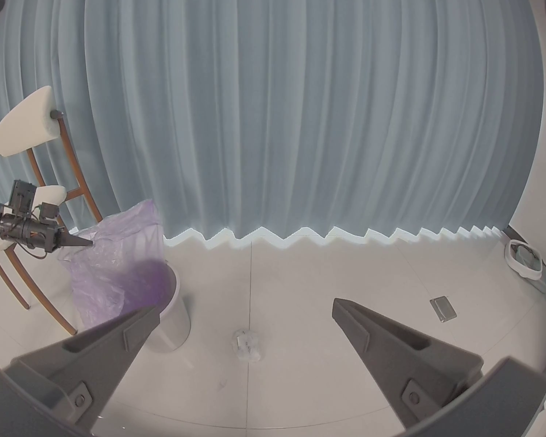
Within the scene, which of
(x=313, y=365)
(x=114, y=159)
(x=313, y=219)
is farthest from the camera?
(x=313, y=219)

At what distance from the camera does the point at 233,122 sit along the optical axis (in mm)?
606

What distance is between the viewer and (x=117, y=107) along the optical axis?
1.668ft

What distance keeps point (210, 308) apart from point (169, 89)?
0.803 metres

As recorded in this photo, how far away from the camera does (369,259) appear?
30.52 inches

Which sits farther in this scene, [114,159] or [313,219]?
[313,219]

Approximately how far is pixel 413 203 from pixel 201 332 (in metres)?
1.014

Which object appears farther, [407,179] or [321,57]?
[407,179]

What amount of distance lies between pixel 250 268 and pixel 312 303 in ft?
0.886

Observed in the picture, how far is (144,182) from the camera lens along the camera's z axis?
0.726m

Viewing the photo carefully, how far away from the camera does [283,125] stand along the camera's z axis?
627 mm

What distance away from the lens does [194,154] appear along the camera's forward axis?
62.6 cm

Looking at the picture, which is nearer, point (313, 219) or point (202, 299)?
point (202, 299)

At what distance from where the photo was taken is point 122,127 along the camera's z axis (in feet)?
1.834

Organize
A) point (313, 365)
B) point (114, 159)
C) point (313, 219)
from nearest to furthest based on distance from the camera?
point (313, 365) < point (114, 159) < point (313, 219)

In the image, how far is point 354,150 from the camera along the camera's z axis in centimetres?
66.8

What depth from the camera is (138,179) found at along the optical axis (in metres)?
0.713

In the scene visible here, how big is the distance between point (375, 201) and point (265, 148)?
52.1 centimetres

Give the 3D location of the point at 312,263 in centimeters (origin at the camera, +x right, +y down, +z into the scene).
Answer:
(16.1, 17.9, 76.2)

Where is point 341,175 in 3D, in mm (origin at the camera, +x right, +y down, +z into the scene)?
(271, -164, 720)

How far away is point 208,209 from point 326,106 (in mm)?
611

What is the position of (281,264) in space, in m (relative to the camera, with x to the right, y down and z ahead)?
(0.035, 0.182, 0.756)

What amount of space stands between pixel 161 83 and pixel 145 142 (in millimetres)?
227
